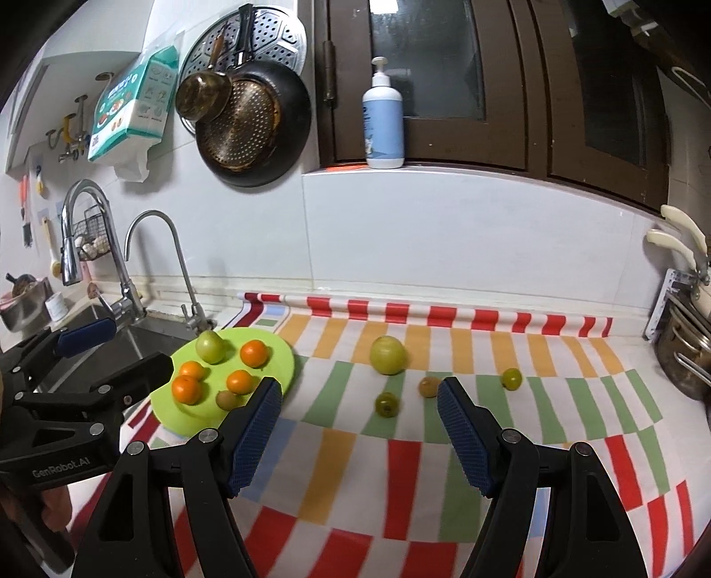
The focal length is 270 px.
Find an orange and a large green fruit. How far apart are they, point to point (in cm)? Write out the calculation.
Orange: at (253, 354), depth ≈ 34.9 cm
Large green fruit: at (389, 354), depth ≈ 33.9 cm
Difference in the image plane ≈ 18.2 cm
Depth difference = 34.9 - 33.9 = 1.0 cm
Total distance = sqrt(difference in the image plane^2 + depth difference^2) = sqrt(18.2^2 + 1.0^2) = 18.2 cm
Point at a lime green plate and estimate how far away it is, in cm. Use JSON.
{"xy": [183, 420], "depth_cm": 26.4}
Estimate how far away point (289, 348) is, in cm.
38.1
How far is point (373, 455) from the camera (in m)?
0.250
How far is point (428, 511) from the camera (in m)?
0.190
